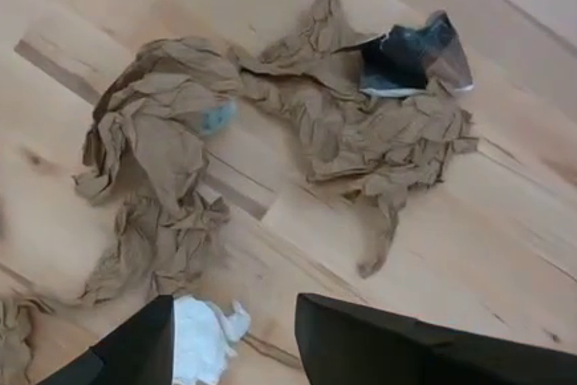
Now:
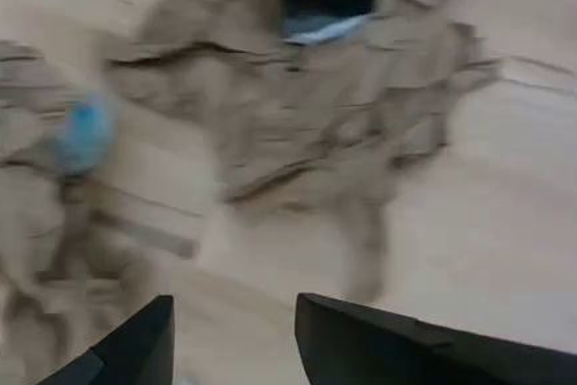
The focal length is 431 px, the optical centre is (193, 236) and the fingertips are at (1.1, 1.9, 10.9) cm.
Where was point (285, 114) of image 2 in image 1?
[357, 137]
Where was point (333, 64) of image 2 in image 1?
[394, 113]
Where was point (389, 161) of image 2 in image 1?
[413, 182]
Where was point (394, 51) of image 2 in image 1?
[429, 116]
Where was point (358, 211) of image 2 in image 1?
[386, 211]
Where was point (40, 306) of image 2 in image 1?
[155, 224]
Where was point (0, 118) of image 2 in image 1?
[183, 87]
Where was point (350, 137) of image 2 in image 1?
[396, 161]
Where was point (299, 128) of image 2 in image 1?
[362, 147]
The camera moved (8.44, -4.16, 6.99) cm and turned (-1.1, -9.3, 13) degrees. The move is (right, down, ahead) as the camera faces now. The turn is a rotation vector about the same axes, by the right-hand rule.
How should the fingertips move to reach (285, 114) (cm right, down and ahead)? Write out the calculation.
Match in image 1: (357, 137)
Lens distortion: small
Corrected for the turn = (357, 137) rotated by (1.1, 9.3, -13) degrees = (413, 75)
Parallax in x = 413 - 285 = 128 px
Pixels from centre = 413 - 193 = 220 px
Depth = (focal length × move right - pixels from centre × move ahead) / parallax = (431 × 8.44 - 220 × 6.99) / 128 = (3637.64 - 1537.8) / 128 = 2099.84 / 128 = 16.4 cm
Right of the camera = (x - centre x) × depth / focal length = (285 - 193) × 16.4 / 431 = 3.5 cm
Down from the camera = (y - centre y) × depth / focal length = (114 - 236) × 16.4 / 431 = -4.6 cm
From the fingertips = (right, down, depth) - fingertips = (3.5, -4.6, 16.4) - (1.1, 1.9, 10.9) = (2.4, -6.5, 5.5) cm
Between the fingers? no
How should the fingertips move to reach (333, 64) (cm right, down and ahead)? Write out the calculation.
Match in image 1: (394, 113)
Lens distortion: small
Corrected for the turn = (394, 113) rotated by (1.1, 9.3, -13) degrees = (449, 38)
Parallax in x = 449 - 333 = 116 px
Pixels from centre = 449 - 193 = 256 px
Depth = (focal length × move right - pixels from centre × move ahead) / parallax = (431 × 8.44 - 256 × 6.99) / 116 = (3637.64 - 1789.44) / 116 = 1848.2 / 116 = 15.9 cm
Right of the camera = (x - centre x) × depth / focal length = (333 - 193) × 15.9 / 431 = 5.2 cm
Down from the camera = (y - centre y) × depth / focal length = (64 - 236) × 15.9 / 431 = -6.3 cm
From the fingertips = (right, down, depth) - fingertips = (5.2, -6.3, 15.9) - (1.1, 1.9, 10.9) = (4.1, -8.2, 5.0) cm
Between the fingers? no
